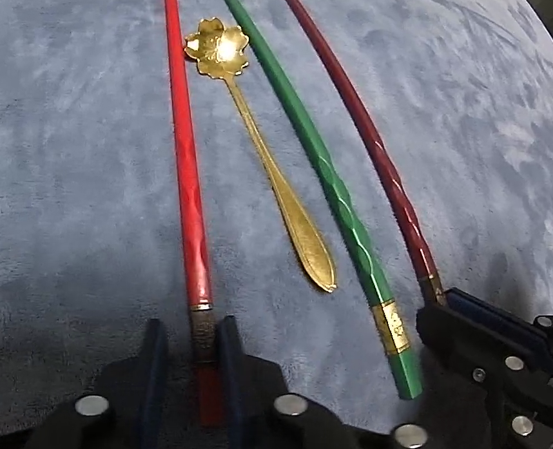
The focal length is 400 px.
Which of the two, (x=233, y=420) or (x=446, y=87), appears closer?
(x=233, y=420)

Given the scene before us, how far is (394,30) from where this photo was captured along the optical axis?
0.212 meters

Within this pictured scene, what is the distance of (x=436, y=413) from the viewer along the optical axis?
0.463 feet

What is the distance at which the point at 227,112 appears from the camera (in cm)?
15.4

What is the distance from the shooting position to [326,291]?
14.2 centimetres

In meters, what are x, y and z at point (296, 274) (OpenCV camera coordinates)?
(0.007, 0.018, 0.140)

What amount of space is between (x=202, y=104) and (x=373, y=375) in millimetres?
124

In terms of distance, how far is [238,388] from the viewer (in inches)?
3.47

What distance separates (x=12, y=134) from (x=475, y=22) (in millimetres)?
322

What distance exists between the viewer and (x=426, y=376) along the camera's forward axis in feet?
0.475

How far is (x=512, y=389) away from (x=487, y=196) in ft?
0.381

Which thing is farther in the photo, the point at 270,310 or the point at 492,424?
the point at 270,310

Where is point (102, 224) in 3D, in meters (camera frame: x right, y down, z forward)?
(-0.058, 0.000, 0.124)

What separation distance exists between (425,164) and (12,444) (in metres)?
0.188

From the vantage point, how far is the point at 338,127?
0.169m

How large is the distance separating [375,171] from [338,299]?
0.059 m

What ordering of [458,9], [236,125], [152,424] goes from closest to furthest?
[152,424] < [236,125] < [458,9]

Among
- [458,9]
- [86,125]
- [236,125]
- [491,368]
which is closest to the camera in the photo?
[491,368]

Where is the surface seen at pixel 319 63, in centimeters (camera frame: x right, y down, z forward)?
(2.3, -7.7, 18.0)

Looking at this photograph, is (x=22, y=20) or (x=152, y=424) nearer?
(x=152, y=424)

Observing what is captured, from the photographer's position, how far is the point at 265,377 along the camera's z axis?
9.3 cm

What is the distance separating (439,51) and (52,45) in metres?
0.219

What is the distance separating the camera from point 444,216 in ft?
0.570
